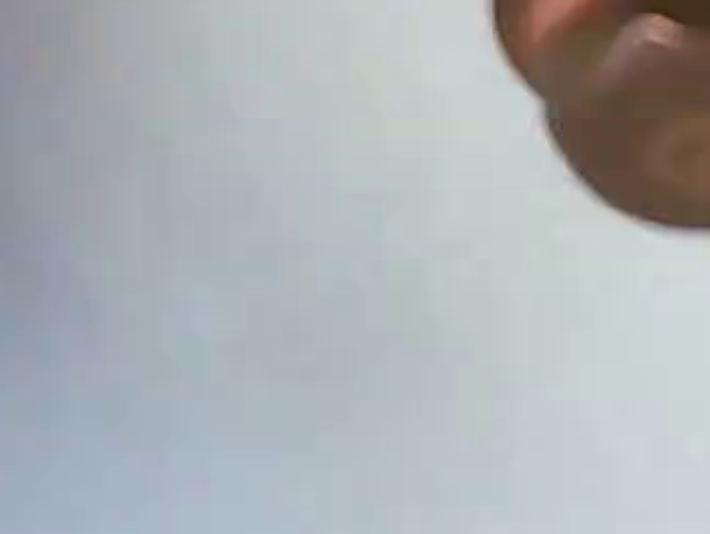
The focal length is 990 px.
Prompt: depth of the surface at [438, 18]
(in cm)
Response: 30.1 centimetres

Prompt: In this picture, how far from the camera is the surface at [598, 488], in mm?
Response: 268 millimetres

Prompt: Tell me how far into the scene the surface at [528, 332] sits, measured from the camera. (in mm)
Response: 279 millimetres

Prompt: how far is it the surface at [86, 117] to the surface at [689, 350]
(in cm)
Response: 19.3 centimetres

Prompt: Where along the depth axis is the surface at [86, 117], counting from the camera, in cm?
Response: 31.5 centimetres

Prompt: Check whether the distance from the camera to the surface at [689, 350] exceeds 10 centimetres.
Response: yes

